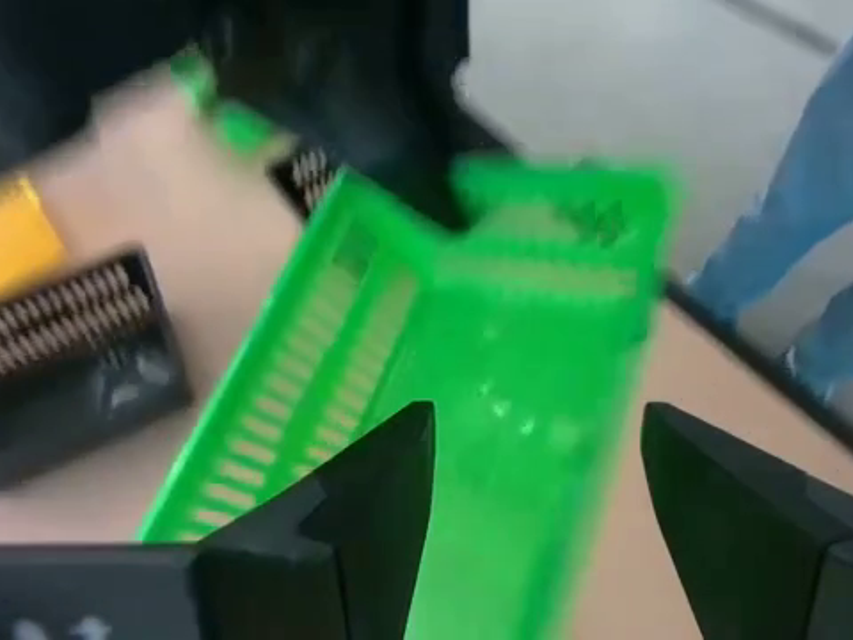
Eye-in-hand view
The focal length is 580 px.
Along the approach axis only, how far from the fingertips to the green basket located at column 484, row 372? Answer: Roughly 8.6 cm.
Work out how far left or right the green basket located at column 484, row 372 is from the claw. Answer: Something like 1.2 cm left.
